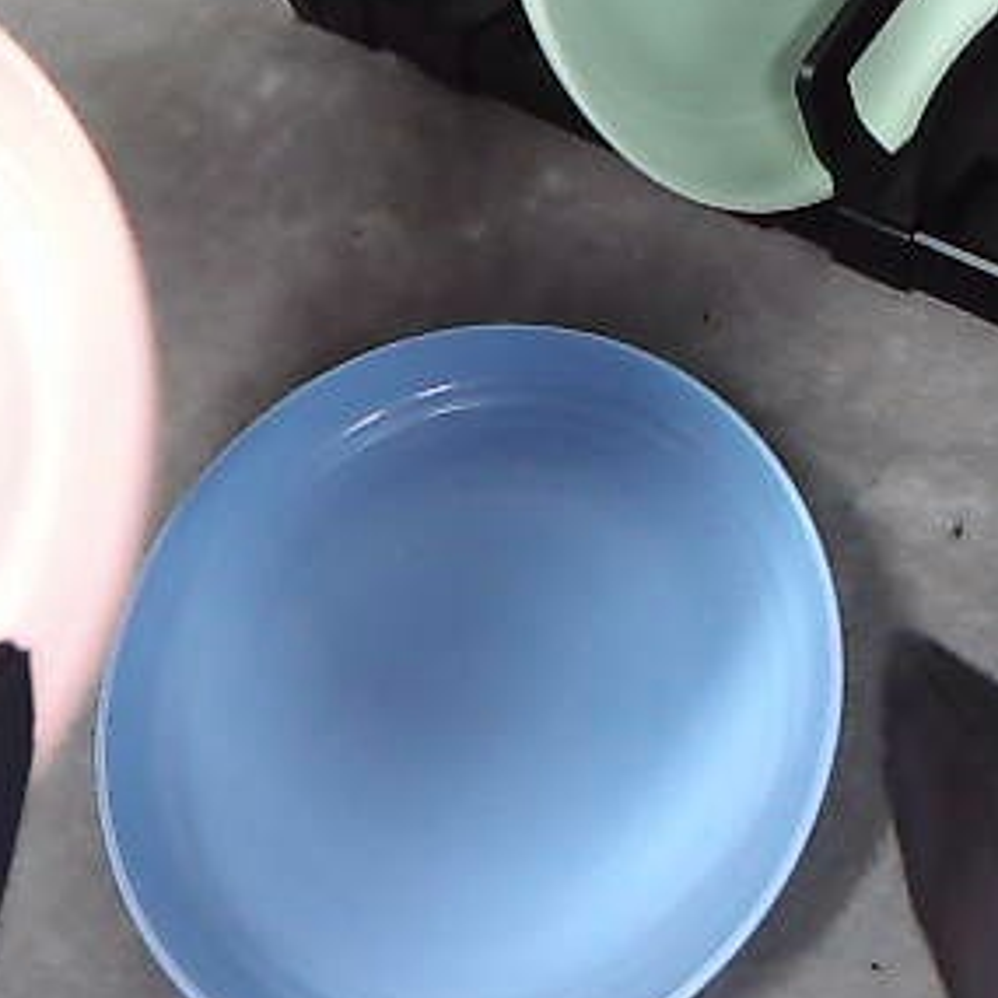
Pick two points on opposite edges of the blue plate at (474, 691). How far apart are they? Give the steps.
Real size: about 19.1 cm
Edge pixels: (103, 710), (838, 710)
Apparent size = 838 - 103 = 735 px
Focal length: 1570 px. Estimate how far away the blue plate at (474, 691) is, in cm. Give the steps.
Depth = focal length * real size / apparent size = 1570 * 19.1 / 735 = 40.8 cm
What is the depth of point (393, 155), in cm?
53.4
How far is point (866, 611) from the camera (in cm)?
40.1
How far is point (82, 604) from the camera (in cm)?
27.9
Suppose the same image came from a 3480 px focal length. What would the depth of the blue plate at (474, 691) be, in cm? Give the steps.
Depth = focal length * real size / apparent size = 3480 * 19.1 / 735 = 90.4 cm
